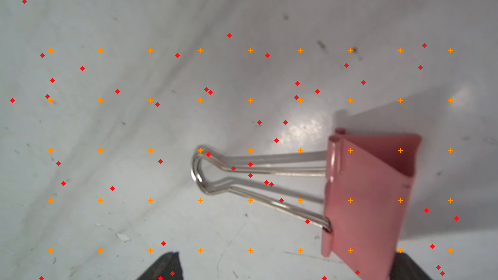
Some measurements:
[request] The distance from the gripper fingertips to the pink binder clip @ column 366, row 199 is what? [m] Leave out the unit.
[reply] 0.038
